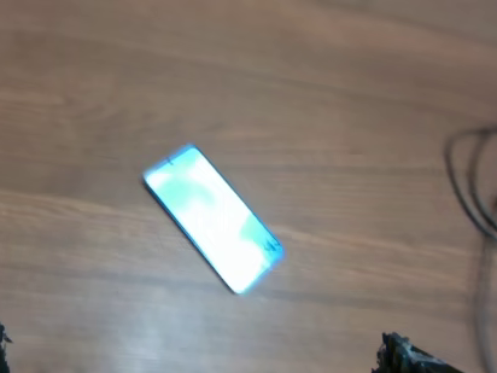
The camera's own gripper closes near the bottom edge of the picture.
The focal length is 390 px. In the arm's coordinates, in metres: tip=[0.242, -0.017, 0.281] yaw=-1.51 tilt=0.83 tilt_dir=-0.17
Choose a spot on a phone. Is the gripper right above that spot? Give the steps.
Phone: at (237, 243)
Going straight down, the gripper lands at: (119, 357)
Error right in the picture ≈ 0.114 m
Error up in the picture ≈ 0.115 m
Picture right, in the arm's axes = (cos(yaw), sin(yaw)) = (cos(-1.51), sin(-1.51)) = (0.061, -0.998)
Picture up, in the arm's axes = (-sin(yaw), cos(yaw)) = (0.998, 0.061)
Move = error right * picture right + error up * picture up = 0.114 * (0.061, -0.998) + 0.115 * (0.998, 0.061) = (0.122, -0.107) m
Goal = tip + move = (0.242, -0.017) + (0.122, -0.107) = (0.364, -0.124) m
Length of the move = sqrt(0.122^2 + (-0.107)^2) = 0.162 m
Lined up (within 0.02 m)? 0.162 >= 0.02, so no
